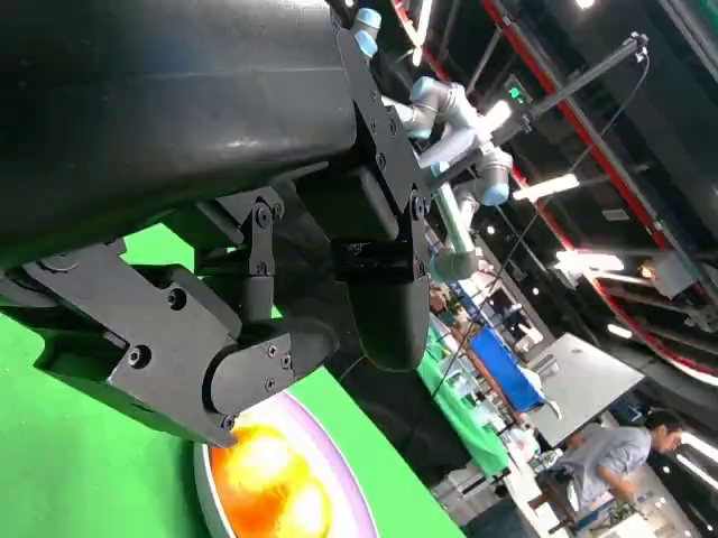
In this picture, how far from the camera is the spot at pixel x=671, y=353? 5.15 m.
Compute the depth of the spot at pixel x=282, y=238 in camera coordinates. 1.08 m.
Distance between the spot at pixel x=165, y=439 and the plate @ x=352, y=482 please 0.20 m.
